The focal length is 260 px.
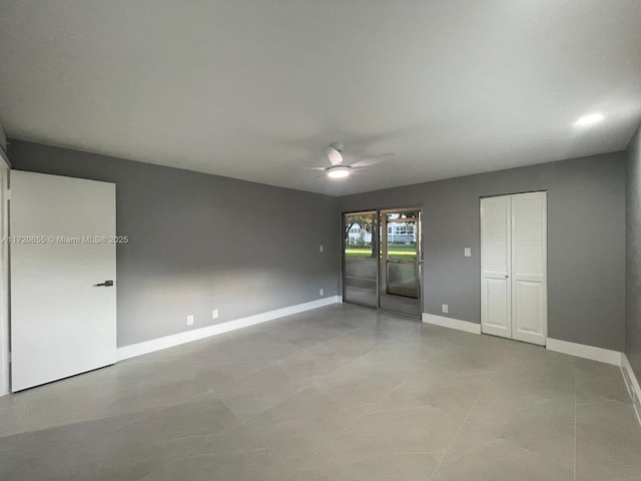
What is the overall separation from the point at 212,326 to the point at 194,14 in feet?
12.5

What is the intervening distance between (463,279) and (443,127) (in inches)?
108

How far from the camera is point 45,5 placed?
44.9 inches

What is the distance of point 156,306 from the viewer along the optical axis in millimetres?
3506

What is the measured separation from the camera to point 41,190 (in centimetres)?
266

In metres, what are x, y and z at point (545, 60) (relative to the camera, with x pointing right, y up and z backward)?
(1.27, 1.02, -1.50)

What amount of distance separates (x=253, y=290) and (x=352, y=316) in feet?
6.18

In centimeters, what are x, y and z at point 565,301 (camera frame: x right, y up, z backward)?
(310, -77, -335)

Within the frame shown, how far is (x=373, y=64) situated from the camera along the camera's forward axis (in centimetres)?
154

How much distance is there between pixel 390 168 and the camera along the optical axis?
3.74m

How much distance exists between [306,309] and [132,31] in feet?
15.9

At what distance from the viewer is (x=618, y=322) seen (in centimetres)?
301

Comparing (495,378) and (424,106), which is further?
(495,378)

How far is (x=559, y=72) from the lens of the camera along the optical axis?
1.61m

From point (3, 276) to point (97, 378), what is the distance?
130cm

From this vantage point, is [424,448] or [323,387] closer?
[424,448]

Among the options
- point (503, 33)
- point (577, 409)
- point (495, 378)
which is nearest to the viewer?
point (503, 33)

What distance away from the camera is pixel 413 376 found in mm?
2770

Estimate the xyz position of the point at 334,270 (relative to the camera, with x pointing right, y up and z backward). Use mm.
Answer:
(308, -673, -6023)

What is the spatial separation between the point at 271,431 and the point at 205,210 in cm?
308

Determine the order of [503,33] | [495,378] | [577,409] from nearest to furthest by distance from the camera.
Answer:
[503,33]
[577,409]
[495,378]

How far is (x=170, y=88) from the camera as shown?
1780mm

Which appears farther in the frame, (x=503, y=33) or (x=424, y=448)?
(x=424, y=448)
